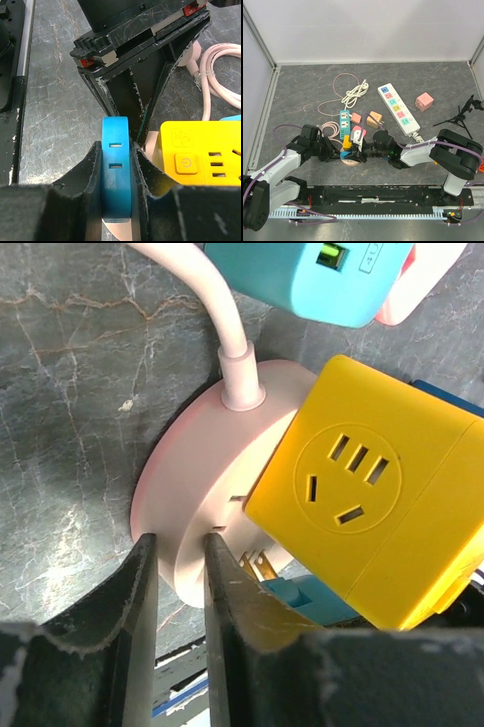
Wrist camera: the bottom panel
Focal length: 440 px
Operator: Is the fingertip distance to the round pink socket @ [195, 495] shorter than 50 millimeters? (yes/no)
Robot: yes
Operator: To center the gripper on the yellow cube @ [397, 495], go left or right?
Robot: Right, that's it.
